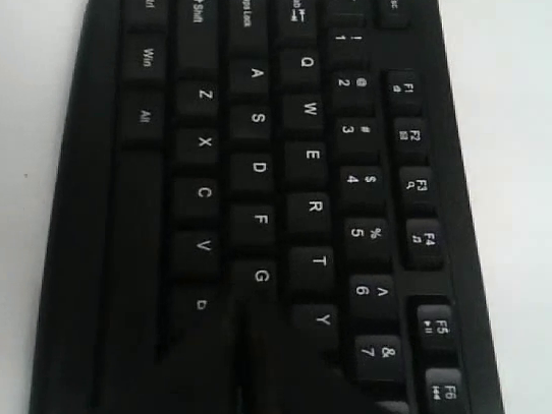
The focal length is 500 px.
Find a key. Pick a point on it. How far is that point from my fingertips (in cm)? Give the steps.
Where the fingertips would meet: pixel (240, 350), depth ≈ 12.0 cm
Key: pixel (198, 27), depth ≈ 18.8 cm
Forward = object depth - fingertip depth = 18.8 - 12.0 = 6.8 cm
Right of the fingertips ≈ -1.5 cm
Down from the fingertips ≈ -10.2 cm
Straight-line distance = √(forward² + right² + down²) = √(6.8² + (-1.5)² + (-10.2)²) = 12.4 cm
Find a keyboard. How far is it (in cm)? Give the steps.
Pixel: (261, 139)
Opposite edges: (53, 205), (473, 231)
Size in pixels = √((473 - 53)² + (231 - 205)²) = 421 px
Actual size ≈ 14.3 cm
Distance = focal length × actual size / size in pixels = 500 × 14.3 / 421 = 17.0 cm
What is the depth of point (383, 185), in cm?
17.2
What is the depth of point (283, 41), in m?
0.189
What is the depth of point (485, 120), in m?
0.203
